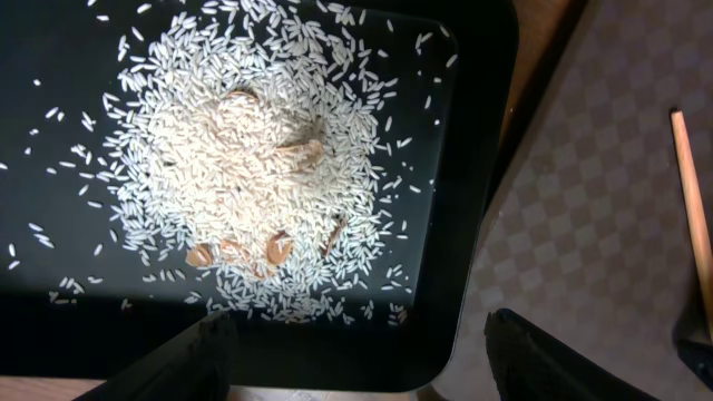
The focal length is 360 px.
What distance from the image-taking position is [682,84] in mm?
190

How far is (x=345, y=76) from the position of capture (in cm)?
17.4

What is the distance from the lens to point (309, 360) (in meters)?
0.183

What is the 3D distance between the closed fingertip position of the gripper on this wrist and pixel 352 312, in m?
0.113

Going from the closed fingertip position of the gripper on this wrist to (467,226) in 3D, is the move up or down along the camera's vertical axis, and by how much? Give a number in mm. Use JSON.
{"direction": "up", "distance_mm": 22}

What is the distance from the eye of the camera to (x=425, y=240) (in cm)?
19.7

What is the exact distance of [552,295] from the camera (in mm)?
214

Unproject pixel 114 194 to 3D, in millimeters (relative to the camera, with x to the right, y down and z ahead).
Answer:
(-121, -3, 177)

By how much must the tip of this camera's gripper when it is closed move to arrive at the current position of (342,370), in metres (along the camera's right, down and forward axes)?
(-0.007, 0.050, 0.084)

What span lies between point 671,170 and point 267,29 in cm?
22.9

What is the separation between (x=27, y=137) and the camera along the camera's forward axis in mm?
168

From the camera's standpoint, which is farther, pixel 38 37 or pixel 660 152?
pixel 660 152

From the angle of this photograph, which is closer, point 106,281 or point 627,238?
point 106,281

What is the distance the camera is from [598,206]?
0.203m

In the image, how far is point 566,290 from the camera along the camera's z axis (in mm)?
214

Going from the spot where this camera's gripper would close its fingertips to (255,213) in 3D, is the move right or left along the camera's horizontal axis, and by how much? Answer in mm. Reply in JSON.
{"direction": "left", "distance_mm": 51}

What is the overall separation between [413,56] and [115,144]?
5.88 inches

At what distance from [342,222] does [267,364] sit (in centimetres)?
7.9

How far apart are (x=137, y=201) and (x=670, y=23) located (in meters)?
0.282

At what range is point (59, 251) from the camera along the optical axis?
0.182m

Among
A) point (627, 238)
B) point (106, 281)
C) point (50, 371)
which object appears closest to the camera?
point (50, 371)

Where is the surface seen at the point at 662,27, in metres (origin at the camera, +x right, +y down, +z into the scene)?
(0.154, -0.088, 0.182)

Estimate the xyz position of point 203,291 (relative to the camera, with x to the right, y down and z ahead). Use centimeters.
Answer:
(-8.4, 4.8, 19.4)

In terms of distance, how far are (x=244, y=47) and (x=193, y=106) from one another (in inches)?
1.43

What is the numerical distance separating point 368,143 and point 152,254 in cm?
12.5

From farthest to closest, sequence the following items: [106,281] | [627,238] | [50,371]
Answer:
[627,238] → [106,281] → [50,371]
